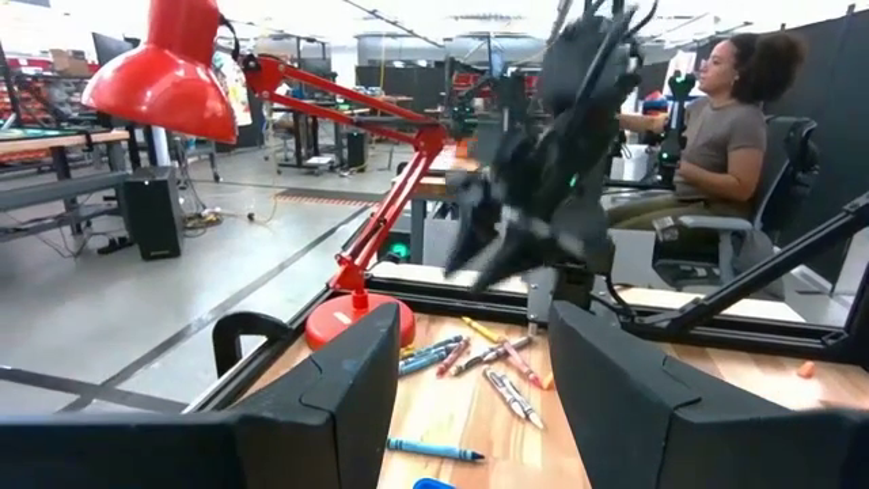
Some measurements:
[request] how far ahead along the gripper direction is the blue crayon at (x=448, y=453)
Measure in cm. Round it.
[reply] 22
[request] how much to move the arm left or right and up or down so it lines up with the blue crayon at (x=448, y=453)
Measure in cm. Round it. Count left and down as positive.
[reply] [0, 26]
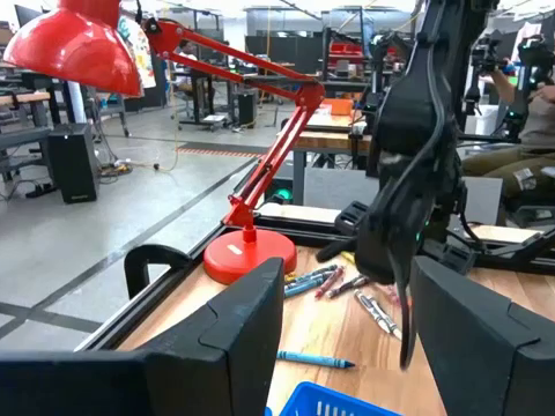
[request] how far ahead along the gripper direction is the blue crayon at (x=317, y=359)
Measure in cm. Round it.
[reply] 23
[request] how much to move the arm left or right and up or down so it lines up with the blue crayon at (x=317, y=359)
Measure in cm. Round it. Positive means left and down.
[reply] [1, 24]
